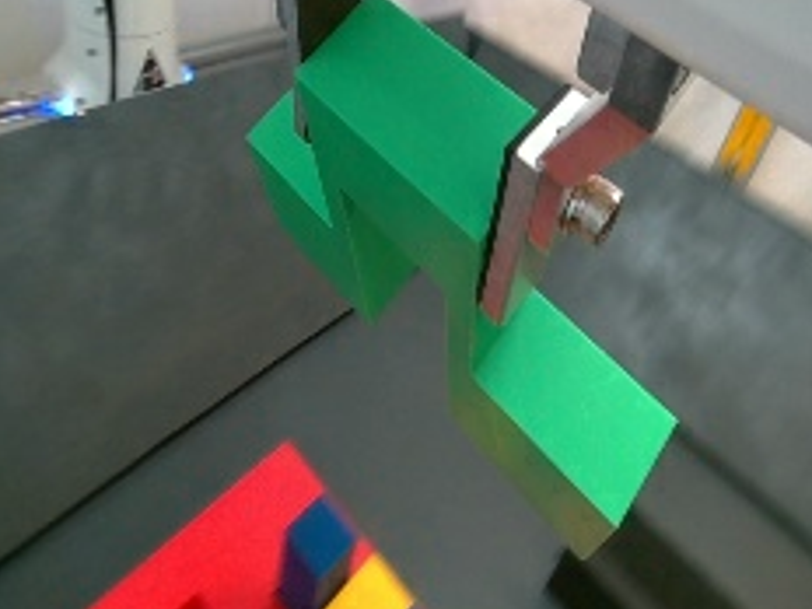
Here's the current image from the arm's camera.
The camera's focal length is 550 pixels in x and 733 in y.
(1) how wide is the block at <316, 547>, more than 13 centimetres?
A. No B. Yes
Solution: A
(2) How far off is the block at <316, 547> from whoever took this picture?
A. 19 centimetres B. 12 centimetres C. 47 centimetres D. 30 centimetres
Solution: D
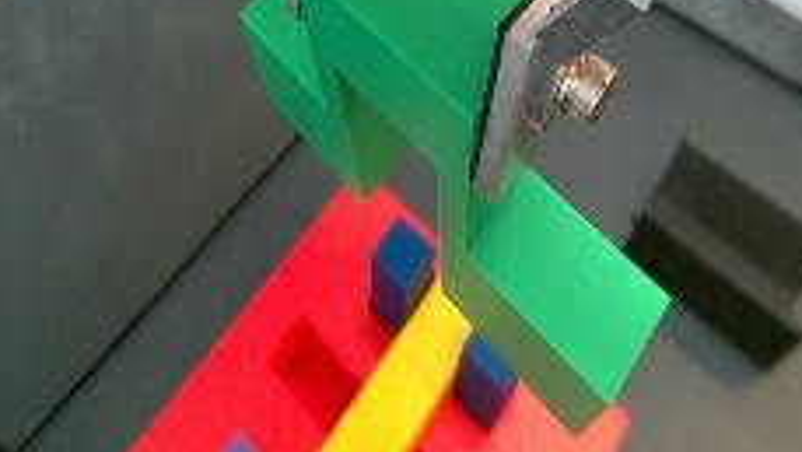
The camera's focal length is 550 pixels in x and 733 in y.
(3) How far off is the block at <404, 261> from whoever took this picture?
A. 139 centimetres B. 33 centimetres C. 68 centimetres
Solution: B
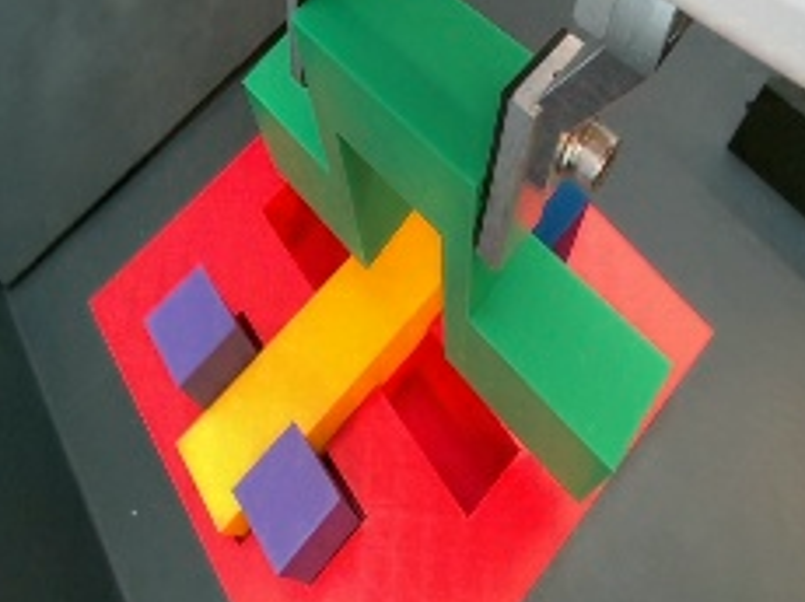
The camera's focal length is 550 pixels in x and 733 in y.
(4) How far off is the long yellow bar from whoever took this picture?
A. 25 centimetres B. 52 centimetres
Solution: A
